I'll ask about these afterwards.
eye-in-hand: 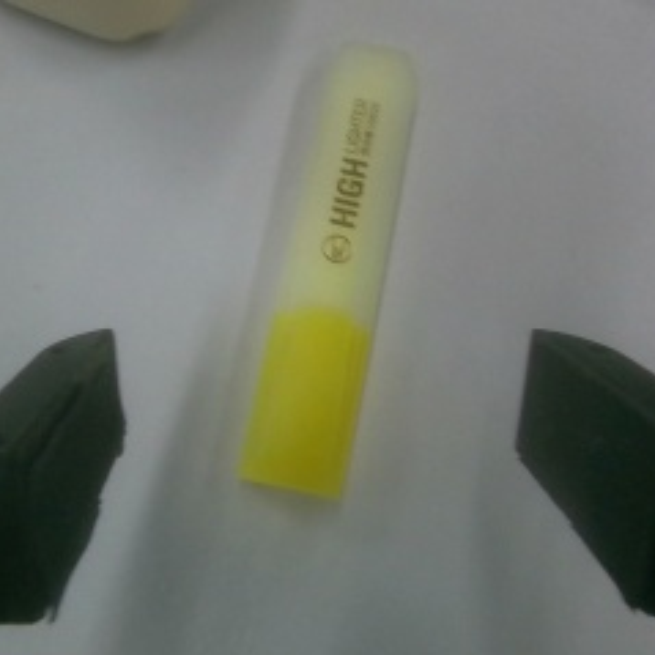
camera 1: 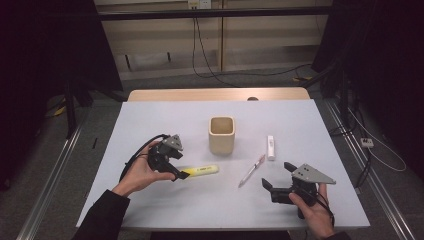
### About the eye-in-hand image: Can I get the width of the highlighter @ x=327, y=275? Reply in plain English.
To fit around the highlighter @ x=327, y=275, the fingers should spread 0.025 m.

